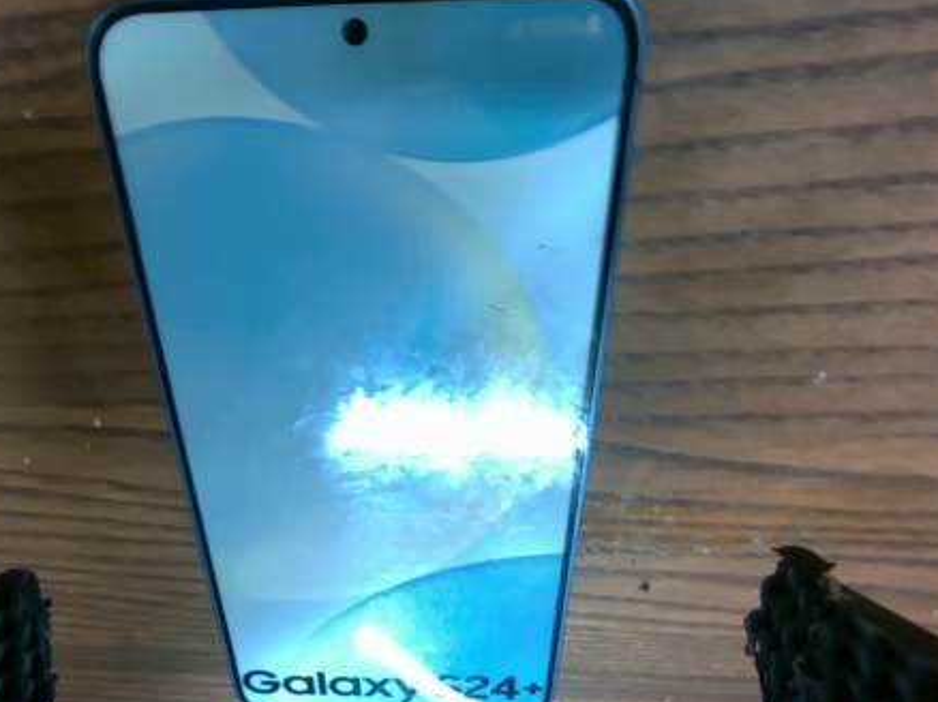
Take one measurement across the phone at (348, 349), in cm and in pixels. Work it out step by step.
Actual span ≈ 7.5 cm
Opposite edges: (155, 349), (600, 349)
Span in pixels = 600 − 155 = 445 px
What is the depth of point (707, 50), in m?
0.099
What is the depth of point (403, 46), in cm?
9.3
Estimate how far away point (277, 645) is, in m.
0.157
